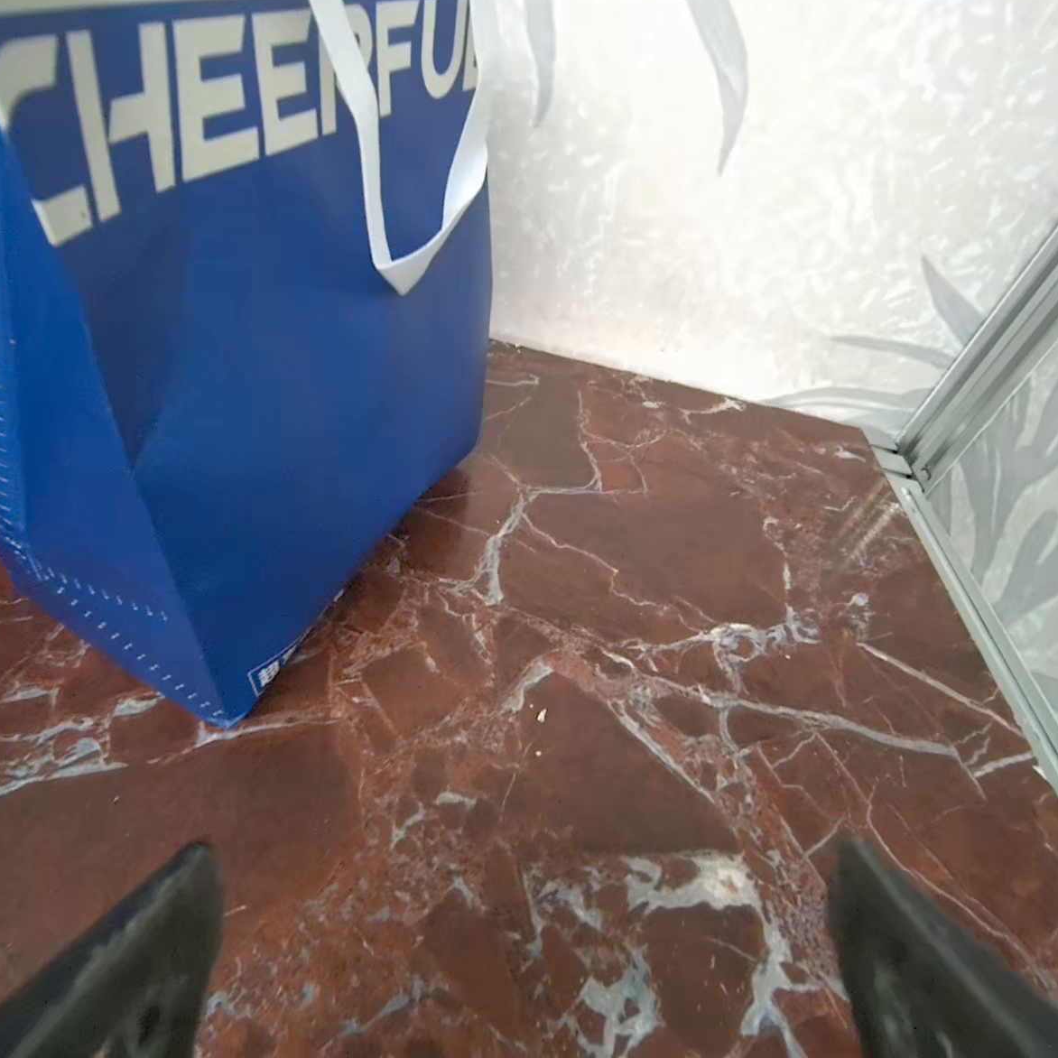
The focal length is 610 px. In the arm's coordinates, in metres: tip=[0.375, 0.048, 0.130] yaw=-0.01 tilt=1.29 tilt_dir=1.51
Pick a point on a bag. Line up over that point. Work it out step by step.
Bag: at (194, 397)
Where the gripper would land: (443, 1035)
Error right in the image ≈ -0.084 m
Error up in the image ≈ 0.094 m
Image right, in the arm's axes = (cos(yaw), sin(yaw)) = (cos(-0.01), sin(-0.01)) = (1.000, -0.010)
Image up, in the arm's axes = (-sin(yaw), cos(yaw)) = (0.010, 1.000)
Move = error right × image right + error up × image up = -0.084 × (1.000, -0.010) + 0.094 × (0.010, 1.000) = (-0.083, 0.095) m
Target = tip + move = (0.375, 0.048) + (-0.083, 0.095) = (0.292, 0.143) m
Length of the move = √((-0.083)² + 0.095²) = 0.126 m
Lined up already (within 0.02 m)? 0.126 ≥ 0.02, so no
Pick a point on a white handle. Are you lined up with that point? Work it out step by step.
White handle: at (399, 270)
Where the gripper would land: (443, 1035)
Error right in the image ≈ -0.046 m
Error up in the image ≈ 0.169 m
Image right, in the arm's axes = (cos(yaw), sin(yaw)) = (cos(-0.01), sin(-0.01)) = (1.000, -0.010)
Image up, in the arm's axes = (-sin(yaw), cos(yaw)) = (0.010, 1.000)
Move = error right × image right + error up × image up = -0.046 × (1.000, -0.010) + 0.169 × (0.010, 1.000) = (-0.044, 0.169) m
Target = tip + move = (0.375, 0.048) + (-0.044, 0.169) = (0.331, 0.217) m
Length of the move = √((-0.044)² + 0.169²) = 0.175 m
Lined up (within 0.02 m)? 0.175 ≥ 0.02, so no
